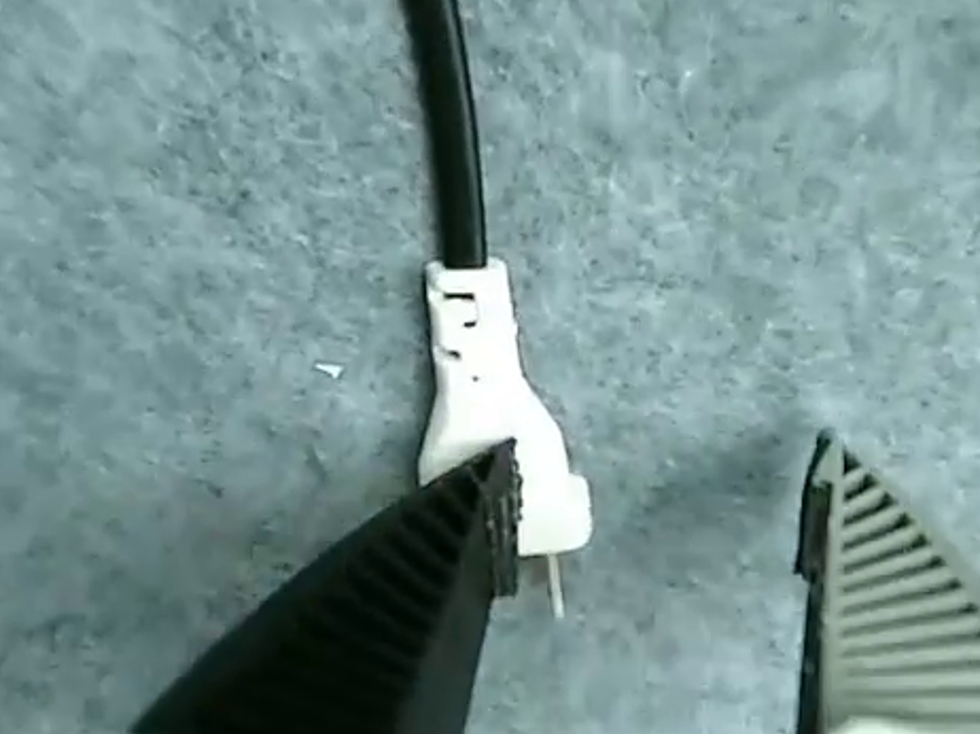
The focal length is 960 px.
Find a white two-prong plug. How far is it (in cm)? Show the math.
Position in the image: (486, 406)
Endpoints: (418, 468), (553, 417)
Apparent size = √((553 − 418)² + (468 − 417)²) = 144 px
Actual size ≈ 2.0 cm
Distance = focal length × actual size / apparent size = 960 × 2.0 / 144 = 13.3 cm
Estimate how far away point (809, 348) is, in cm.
12.1
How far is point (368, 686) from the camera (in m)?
0.088
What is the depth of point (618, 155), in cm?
10.8
